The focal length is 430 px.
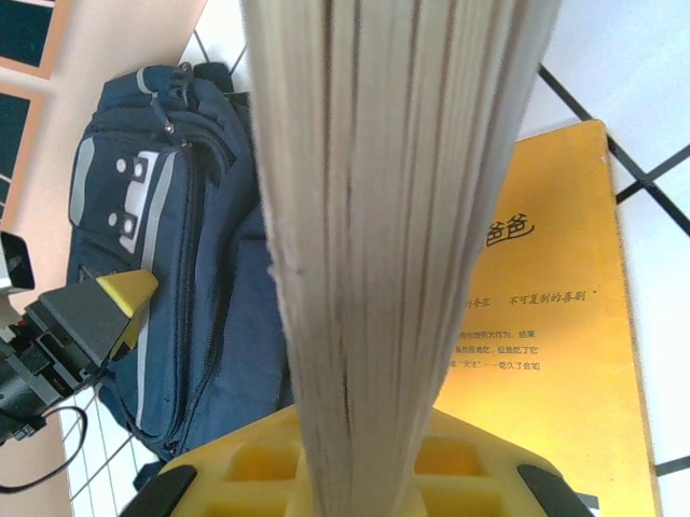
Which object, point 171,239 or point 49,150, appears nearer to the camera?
point 171,239

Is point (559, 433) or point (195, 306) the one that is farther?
point (195, 306)

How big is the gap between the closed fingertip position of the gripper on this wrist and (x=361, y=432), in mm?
39

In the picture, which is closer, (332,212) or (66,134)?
(332,212)

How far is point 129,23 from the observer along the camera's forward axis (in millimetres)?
439

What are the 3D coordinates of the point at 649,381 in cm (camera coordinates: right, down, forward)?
(12.6, 4.9, 17.4)

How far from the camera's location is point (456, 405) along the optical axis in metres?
0.216

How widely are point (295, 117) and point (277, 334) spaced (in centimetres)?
21.9

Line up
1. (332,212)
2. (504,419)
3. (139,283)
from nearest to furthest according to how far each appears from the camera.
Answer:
1. (332,212)
2. (504,419)
3. (139,283)

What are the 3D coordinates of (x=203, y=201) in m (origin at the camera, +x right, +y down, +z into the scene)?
(-0.101, -0.044, 0.304)

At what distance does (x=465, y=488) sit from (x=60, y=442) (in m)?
0.945

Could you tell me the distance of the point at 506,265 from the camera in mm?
200

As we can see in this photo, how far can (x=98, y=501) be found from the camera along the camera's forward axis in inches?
24.51

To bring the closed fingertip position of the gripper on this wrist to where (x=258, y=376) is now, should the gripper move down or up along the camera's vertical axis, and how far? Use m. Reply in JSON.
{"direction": "down", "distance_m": 0.035}

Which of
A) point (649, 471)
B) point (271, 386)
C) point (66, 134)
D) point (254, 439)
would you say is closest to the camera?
point (254, 439)

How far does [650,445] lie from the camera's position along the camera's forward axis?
0.559 feet

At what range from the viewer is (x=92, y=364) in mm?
282

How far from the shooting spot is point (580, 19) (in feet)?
0.639

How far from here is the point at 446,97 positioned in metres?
0.045

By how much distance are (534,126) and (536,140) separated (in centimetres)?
2.0

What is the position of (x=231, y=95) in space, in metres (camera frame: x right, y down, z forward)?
(-0.099, -0.146, 0.368)

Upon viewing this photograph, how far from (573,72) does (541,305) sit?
0.359 ft

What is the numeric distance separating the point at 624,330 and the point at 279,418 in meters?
0.153

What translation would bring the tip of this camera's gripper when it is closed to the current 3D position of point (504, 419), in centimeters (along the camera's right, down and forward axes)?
(7.3, 3.9, 10.7)

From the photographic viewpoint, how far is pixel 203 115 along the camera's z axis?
340 millimetres

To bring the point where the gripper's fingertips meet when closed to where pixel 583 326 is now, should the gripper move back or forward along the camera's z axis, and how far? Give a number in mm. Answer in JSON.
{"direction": "forward", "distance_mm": 85}

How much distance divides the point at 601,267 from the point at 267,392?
0.190 metres
